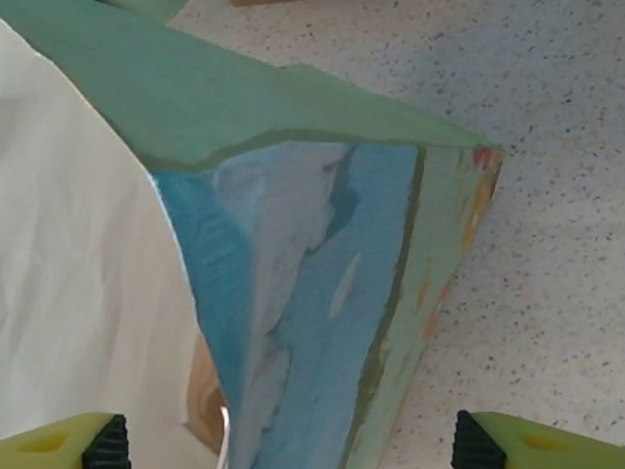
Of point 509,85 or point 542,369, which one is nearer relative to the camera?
point 542,369

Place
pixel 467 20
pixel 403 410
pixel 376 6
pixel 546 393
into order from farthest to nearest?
1. pixel 376 6
2. pixel 467 20
3. pixel 403 410
4. pixel 546 393

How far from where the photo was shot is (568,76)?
1.280 feet

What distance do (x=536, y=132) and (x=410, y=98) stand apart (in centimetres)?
8.9

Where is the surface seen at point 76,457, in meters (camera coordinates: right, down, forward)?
(-0.029, 0.028, 0.075)

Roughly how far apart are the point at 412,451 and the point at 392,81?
9.90 inches

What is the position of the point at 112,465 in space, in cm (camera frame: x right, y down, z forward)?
(-2.9, 3.3, 8.6)

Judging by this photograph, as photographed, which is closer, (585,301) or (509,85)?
(585,301)

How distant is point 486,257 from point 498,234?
0.016 m

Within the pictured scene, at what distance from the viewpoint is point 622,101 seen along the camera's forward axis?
373 millimetres

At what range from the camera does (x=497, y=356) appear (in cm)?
36.5

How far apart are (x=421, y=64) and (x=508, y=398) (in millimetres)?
233

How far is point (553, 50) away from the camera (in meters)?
0.399

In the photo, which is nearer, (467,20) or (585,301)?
(585,301)

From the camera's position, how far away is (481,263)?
0.382 meters

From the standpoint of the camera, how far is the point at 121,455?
9.0 centimetres

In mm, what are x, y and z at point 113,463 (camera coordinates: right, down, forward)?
(-29, 33, 87)

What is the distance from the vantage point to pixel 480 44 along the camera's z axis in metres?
0.420

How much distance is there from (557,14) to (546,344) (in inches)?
8.49

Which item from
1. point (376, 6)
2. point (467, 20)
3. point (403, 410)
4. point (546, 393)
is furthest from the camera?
point (376, 6)

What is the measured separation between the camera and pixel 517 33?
41.1 cm

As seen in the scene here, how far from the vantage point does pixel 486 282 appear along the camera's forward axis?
0.379 metres

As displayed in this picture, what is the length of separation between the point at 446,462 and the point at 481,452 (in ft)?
0.992
